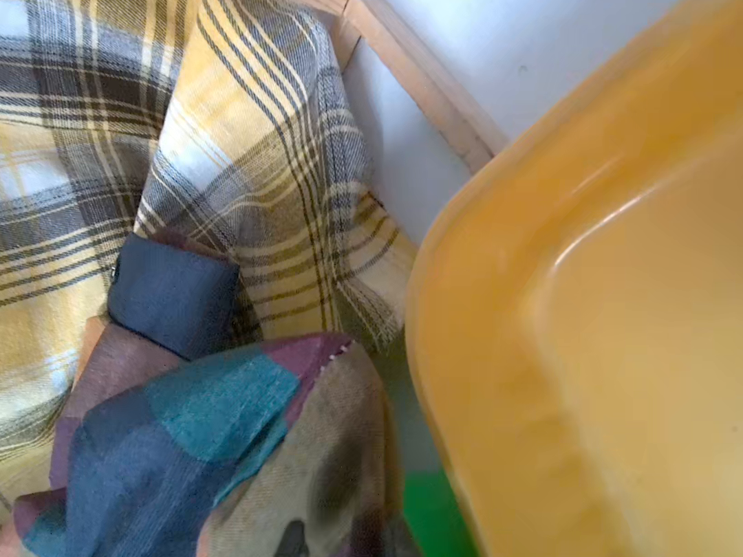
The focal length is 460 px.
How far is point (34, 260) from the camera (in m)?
0.28
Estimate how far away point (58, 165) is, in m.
0.29
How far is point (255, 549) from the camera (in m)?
0.10
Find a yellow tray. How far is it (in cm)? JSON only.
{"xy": [704, 310], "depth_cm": 14.5}
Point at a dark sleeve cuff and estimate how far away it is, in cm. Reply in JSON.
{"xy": [176, 287], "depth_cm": 22.8}
